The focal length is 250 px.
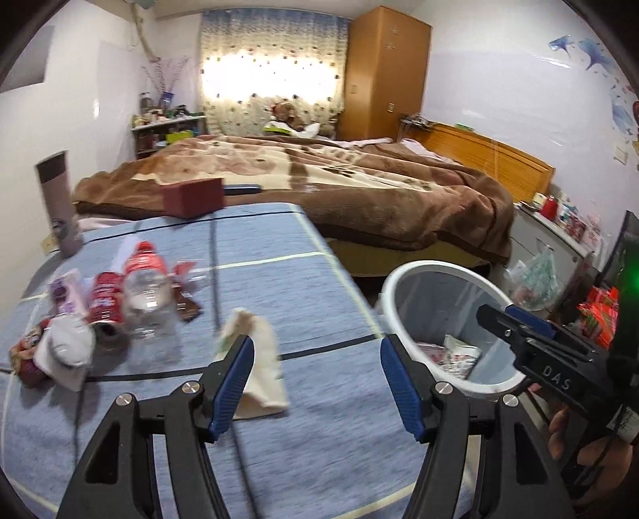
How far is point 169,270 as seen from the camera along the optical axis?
29.5cm

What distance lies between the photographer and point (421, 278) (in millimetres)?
369

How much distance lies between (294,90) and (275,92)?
0.200 m

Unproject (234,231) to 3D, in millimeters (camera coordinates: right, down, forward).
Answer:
(-136, -72, 387)

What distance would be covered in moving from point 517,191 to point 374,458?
4.951ft

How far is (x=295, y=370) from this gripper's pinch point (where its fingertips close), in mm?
93

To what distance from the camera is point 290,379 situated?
0.655ft

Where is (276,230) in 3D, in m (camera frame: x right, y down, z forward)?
(-0.066, -0.076, 0.402)

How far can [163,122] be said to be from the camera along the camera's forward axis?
5.268ft

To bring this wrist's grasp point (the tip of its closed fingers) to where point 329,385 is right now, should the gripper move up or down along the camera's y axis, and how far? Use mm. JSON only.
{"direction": "down", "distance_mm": 60}

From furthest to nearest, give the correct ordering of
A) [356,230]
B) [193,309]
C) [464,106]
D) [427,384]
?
1. [464,106]
2. [356,230]
3. [193,309]
4. [427,384]

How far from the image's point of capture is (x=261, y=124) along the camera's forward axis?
2.219 m

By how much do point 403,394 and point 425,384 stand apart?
11 millimetres

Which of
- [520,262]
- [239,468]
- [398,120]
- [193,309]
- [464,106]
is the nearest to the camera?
[239,468]

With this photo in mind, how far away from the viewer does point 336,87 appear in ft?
6.754

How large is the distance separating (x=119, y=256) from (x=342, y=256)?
569mm

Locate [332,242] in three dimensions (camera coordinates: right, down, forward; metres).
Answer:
(0.046, -0.092, 0.679)

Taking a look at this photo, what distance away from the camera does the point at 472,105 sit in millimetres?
1219

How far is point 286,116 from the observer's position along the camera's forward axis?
212.2 cm

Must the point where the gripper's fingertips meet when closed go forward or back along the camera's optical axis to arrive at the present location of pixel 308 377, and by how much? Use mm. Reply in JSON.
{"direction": "forward", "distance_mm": 72}

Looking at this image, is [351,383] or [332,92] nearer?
[351,383]

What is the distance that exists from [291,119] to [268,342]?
2551 mm

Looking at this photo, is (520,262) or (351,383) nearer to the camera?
(351,383)

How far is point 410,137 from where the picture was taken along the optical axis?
5.963 feet

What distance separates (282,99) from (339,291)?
263.6cm

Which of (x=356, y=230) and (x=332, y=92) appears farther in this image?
(x=332, y=92)

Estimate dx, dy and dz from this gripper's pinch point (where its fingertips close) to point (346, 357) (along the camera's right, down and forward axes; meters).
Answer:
(0.028, 0.042, 0.092)
